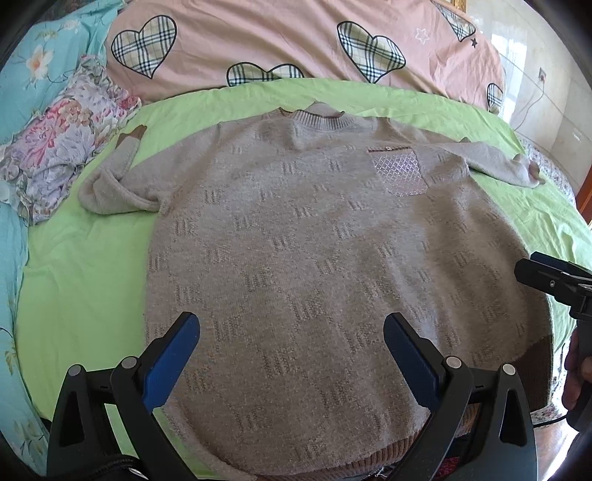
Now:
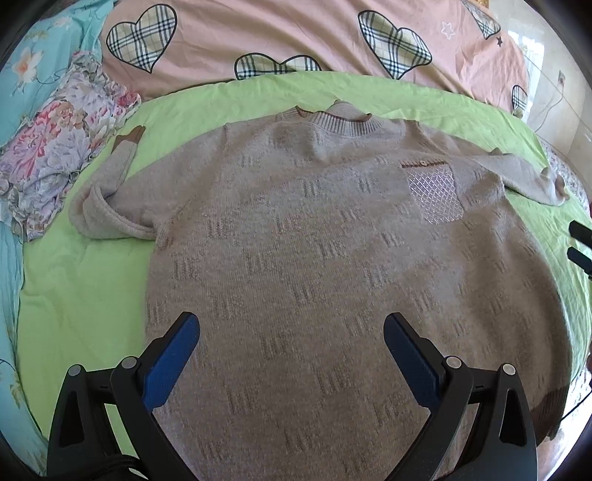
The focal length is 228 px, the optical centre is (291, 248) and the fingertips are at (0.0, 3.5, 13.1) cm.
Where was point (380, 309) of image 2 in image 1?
[346, 254]
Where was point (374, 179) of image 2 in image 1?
[343, 161]
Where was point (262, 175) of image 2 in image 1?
[249, 159]
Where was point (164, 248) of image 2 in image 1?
[166, 214]
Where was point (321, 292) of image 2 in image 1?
[296, 241]
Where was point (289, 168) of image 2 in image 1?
[271, 155]
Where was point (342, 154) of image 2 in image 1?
[317, 145]
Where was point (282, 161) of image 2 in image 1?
[266, 150]
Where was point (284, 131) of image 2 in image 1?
[268, 127]
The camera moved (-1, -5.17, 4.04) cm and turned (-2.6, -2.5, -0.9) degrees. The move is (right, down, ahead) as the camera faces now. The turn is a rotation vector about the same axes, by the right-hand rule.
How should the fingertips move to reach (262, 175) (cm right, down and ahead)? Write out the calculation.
In image 1: (249, 159)
Lens distortion: too large to triangulate
Estimated depth: about 25.0 cm
Right of the camera: about -3.3 cm
Down from the camera: about -8.4 cm
Offset = (right, down, depth) - fingertips = (-3.3, -8.4, 25.0) - (0.0, 3.5, 13.1) = (-3.3, -11.9, 11.9) cm
Between the fingers? no
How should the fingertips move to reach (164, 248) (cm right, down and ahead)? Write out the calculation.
In image 1: (166, 214)
Lens distortion: too large to triangulate
Estimated depth: about 19.3 cm
Right of the camera: about -12.1 cm
Down from the camera: about 0.0 cm
Offset = (right, down, depth) - fingertips = (-12.1, 0.0, 19.3) - (0.0, 3.5, 13.1) = (-12.1, -3.5, 6.2) cm
Between the fingers? no
